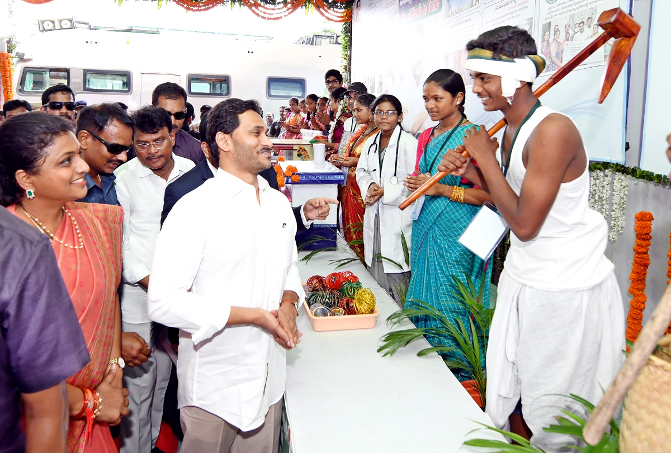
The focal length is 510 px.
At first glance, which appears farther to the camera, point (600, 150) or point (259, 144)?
point (600, 150)

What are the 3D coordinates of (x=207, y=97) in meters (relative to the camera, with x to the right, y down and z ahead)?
(-2.62, -2.65, 10.52)

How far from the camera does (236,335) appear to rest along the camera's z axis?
5.36 ft

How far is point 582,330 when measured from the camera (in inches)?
66.1

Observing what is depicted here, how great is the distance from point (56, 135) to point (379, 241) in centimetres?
279

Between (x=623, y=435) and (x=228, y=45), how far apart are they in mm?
10753

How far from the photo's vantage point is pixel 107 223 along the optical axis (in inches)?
66.3

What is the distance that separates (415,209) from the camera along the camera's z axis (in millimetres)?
3035

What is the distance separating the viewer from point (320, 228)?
12.0 feet

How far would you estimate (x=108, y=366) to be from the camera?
1.66 meters

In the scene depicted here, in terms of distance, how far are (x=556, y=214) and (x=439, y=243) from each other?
1.16m

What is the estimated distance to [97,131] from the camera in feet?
7.14

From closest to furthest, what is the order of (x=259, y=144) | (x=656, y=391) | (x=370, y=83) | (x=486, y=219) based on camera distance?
(x=656, y=391)
(x=259, y=144)
(x=486, y=219)
(x=370, y=83)

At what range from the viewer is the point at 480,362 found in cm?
217

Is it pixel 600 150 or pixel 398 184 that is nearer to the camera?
pixel 600 150

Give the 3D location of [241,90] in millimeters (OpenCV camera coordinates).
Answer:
(-1969, -2845, 10727)

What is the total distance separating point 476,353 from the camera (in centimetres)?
216

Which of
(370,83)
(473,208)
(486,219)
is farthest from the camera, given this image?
(370,83)

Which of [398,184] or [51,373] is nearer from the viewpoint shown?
[51,373]

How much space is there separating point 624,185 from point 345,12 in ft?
24.2

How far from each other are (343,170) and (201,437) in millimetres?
3864

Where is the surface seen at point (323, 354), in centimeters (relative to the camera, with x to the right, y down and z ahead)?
(-5, 50, 202)

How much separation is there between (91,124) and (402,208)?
4.57ft
